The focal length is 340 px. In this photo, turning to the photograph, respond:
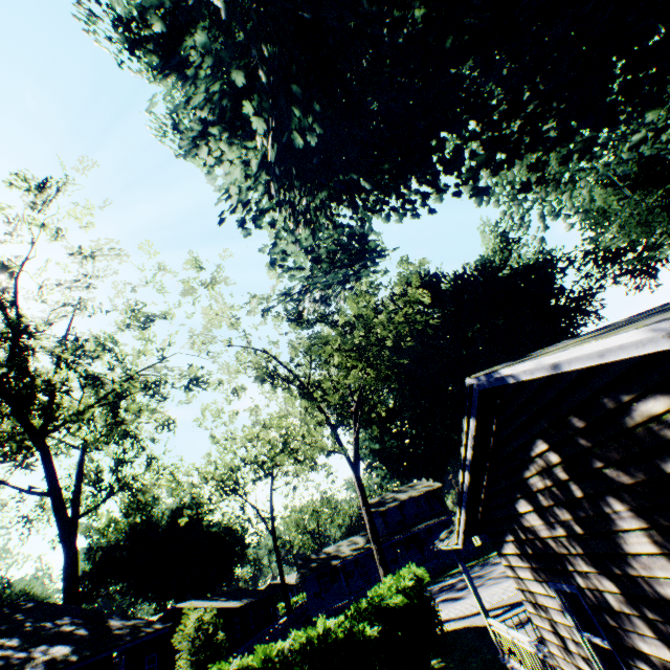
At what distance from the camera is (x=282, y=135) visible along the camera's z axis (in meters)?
6.03

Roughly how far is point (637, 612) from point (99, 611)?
41.0ft

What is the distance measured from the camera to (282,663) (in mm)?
15852

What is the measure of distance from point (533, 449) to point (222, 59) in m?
6.51

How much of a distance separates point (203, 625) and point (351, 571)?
2626cm

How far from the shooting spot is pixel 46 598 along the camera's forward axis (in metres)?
65.4

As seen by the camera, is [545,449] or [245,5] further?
[545,449]

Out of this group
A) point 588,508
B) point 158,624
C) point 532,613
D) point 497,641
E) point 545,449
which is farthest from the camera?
point 497,641

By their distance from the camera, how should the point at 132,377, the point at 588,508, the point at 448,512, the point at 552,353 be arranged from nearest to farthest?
the point at 552,353 < the point at 588,508 < the point at 132,377 < the point at 448,512

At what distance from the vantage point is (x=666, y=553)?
11.8 feet

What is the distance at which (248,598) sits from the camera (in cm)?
3962

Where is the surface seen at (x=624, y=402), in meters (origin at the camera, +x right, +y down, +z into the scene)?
(3.02, 0.70, 3.49)

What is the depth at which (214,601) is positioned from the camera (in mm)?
37031

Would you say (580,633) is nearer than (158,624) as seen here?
Yes

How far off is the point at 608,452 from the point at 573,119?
3790mm

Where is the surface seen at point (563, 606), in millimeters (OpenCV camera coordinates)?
(4118, 4891, 6031)

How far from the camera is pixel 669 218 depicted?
22.9 m

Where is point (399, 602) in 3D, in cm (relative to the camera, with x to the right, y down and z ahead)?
(212, 880, 1102)

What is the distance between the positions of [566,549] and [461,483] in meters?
2.19

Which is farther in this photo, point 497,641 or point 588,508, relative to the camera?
point 497,641

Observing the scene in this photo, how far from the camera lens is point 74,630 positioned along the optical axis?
8.16 meters

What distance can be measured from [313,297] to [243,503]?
52770mm

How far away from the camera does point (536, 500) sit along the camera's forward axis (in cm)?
576
